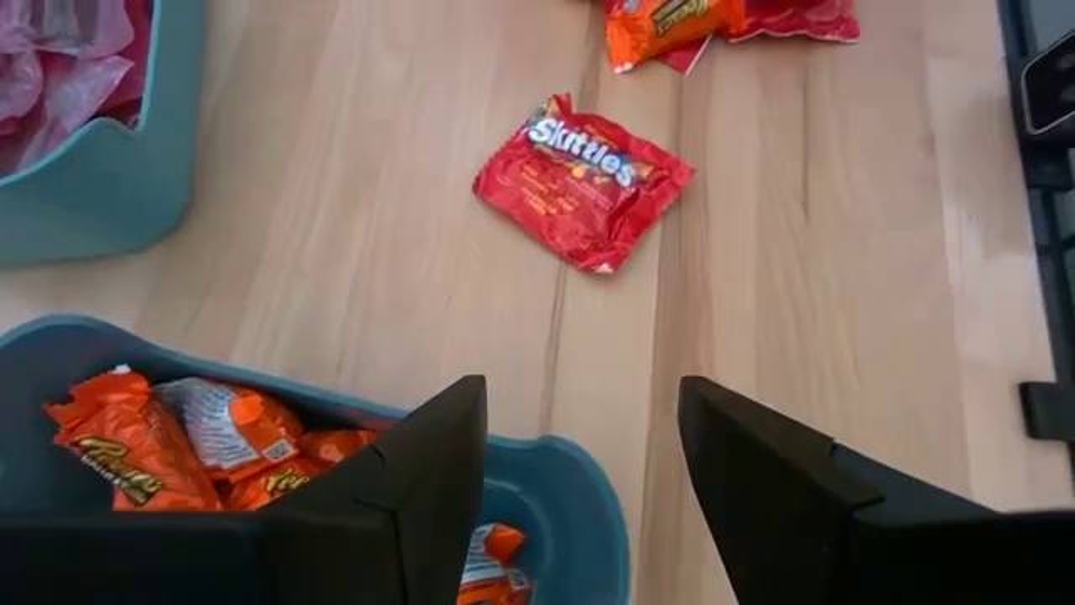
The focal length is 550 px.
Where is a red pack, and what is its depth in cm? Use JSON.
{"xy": [582, 172], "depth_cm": 26.1}
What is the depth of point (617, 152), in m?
0.266
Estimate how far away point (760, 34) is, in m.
0.303
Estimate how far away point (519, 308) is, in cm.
25.3
